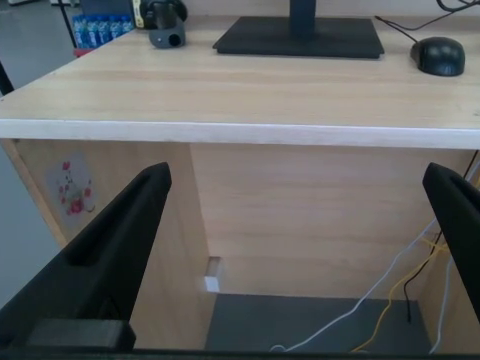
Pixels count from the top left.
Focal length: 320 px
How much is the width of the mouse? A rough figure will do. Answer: 6 cm
